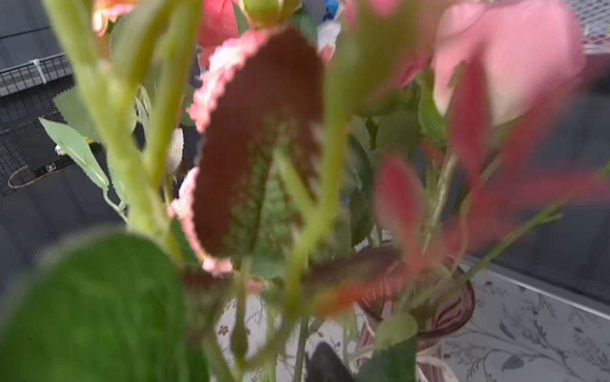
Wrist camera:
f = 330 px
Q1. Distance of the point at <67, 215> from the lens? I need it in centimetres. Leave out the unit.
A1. 57.0

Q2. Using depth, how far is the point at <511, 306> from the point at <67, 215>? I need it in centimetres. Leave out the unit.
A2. 76.2

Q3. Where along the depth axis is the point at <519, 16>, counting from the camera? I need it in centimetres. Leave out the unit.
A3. 13.5

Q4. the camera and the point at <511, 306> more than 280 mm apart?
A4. yes

